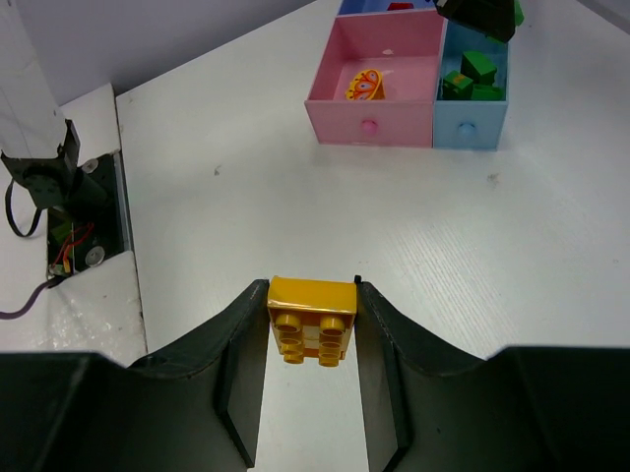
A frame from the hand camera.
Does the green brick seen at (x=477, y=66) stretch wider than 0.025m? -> Yes.
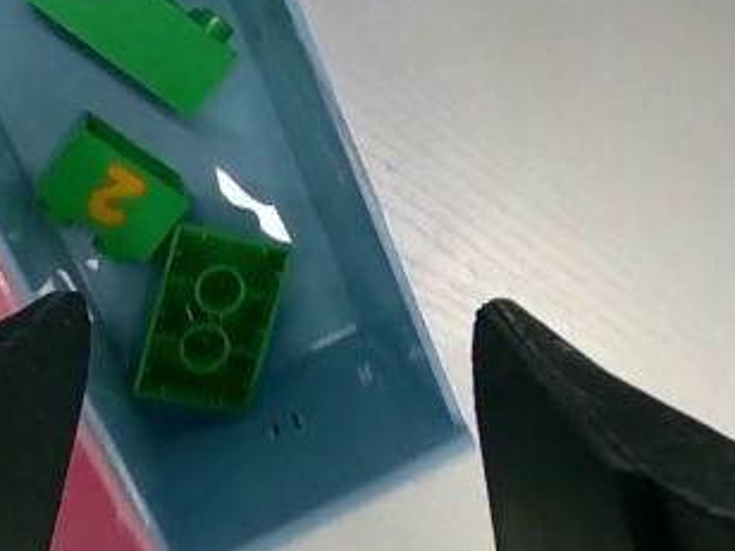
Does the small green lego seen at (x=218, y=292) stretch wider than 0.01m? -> Yes.
